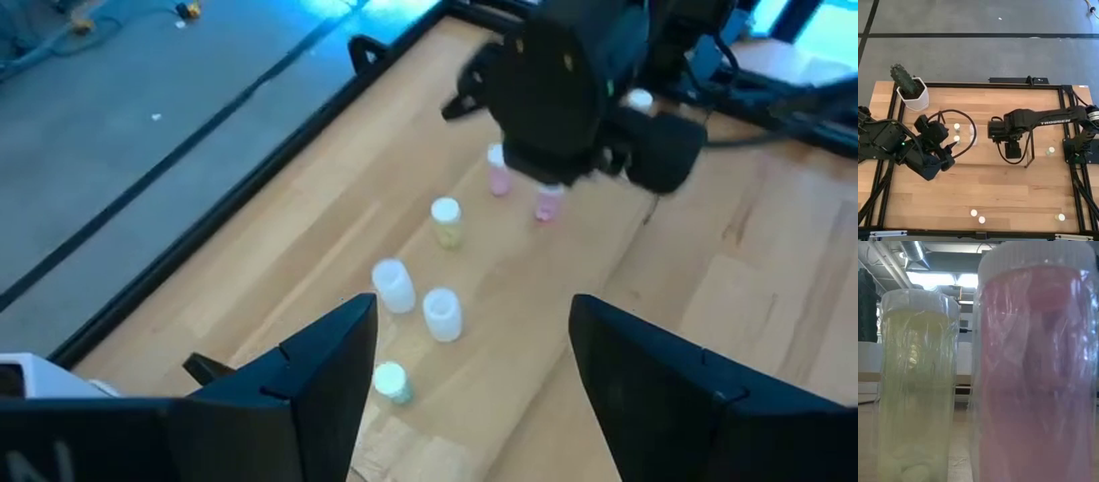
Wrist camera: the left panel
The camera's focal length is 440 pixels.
Query: What's the z-distance of the yellowish bottle at x=445, y=221 from the camera (cm)? Format: JSON
Result: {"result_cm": 42.1}
